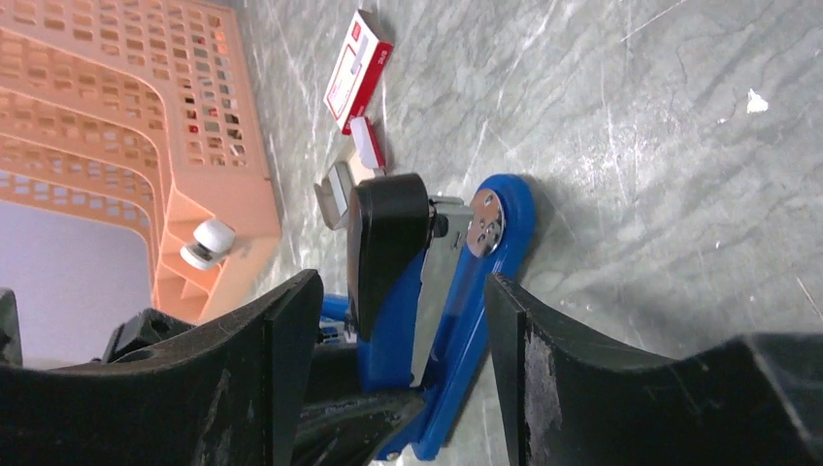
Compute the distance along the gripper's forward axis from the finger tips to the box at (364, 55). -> 6.4 in
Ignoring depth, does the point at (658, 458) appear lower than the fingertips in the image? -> Yes
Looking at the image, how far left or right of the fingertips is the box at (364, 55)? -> Left 1.1 in
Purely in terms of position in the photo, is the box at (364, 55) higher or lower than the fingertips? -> Higher
